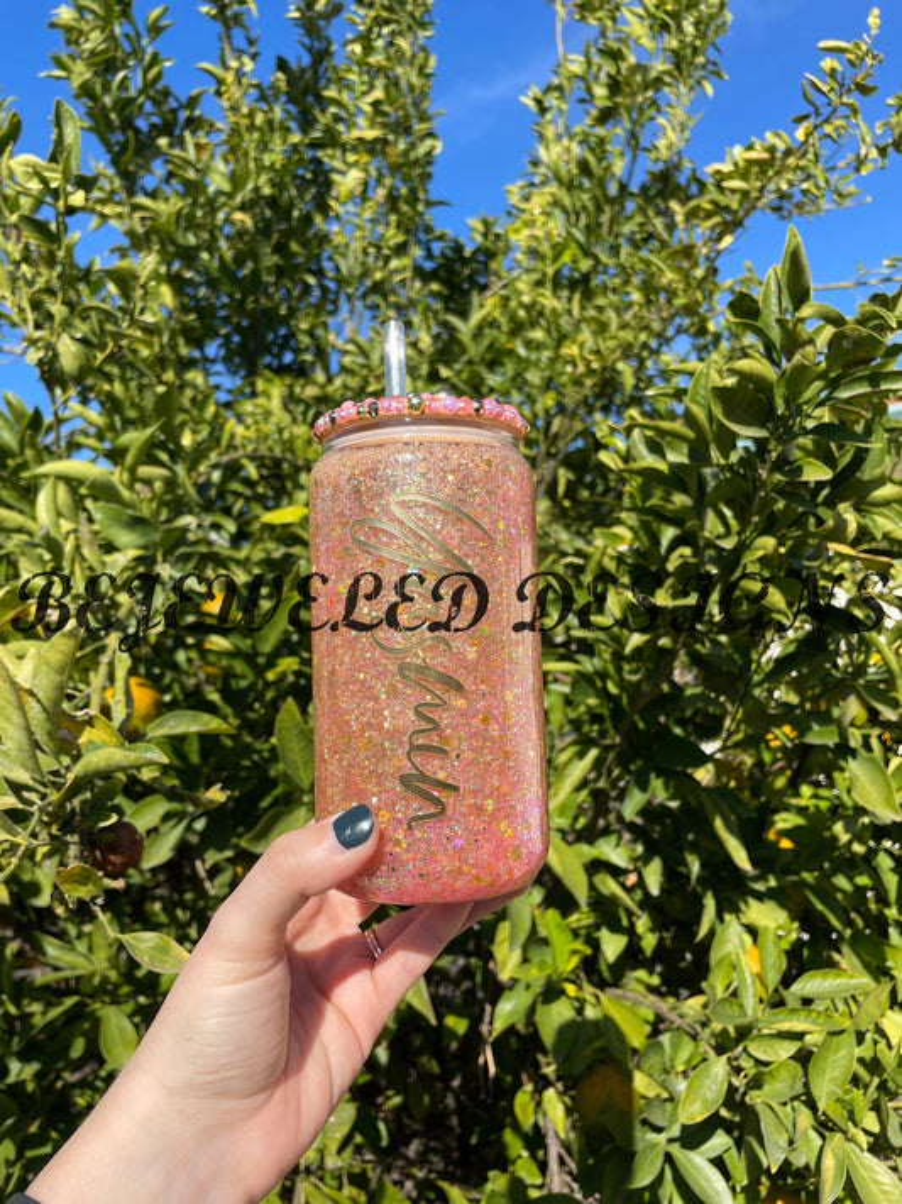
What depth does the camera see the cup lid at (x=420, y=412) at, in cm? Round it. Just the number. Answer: 40
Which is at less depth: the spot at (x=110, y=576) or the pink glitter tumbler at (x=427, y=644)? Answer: pink glitter tumbler at (x=427, y=644)
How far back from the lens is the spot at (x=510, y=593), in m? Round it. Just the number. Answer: 0.41
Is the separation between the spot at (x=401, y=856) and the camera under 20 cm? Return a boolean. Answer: false
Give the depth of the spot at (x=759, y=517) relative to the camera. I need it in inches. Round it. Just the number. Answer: 21
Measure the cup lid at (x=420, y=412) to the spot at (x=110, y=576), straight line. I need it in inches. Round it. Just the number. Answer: 9
